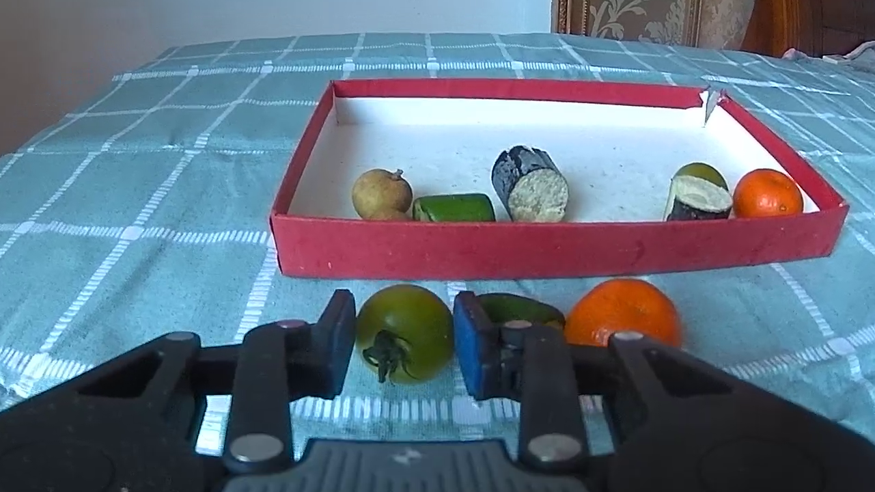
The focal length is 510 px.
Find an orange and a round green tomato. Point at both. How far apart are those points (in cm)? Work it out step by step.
Orange: at (620, 305), depth ≈ 16.2 cm
Round green tomato: at (404, 326), depth ≈ 15.2 cm
Difference in the image plane ≈ 7.5 cm
Depth difference = 16.2 - 15.2 = 1.0 cm
Distance = √(difference in the image plane² + depth difference²) = √(7.5² + 1.0²) = 7.6 cm
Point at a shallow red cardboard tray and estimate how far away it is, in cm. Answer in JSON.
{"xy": [313, 246], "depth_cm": 21.9}
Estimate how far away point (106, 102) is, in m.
0.479
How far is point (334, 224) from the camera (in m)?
0.211
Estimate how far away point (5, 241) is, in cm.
24.8
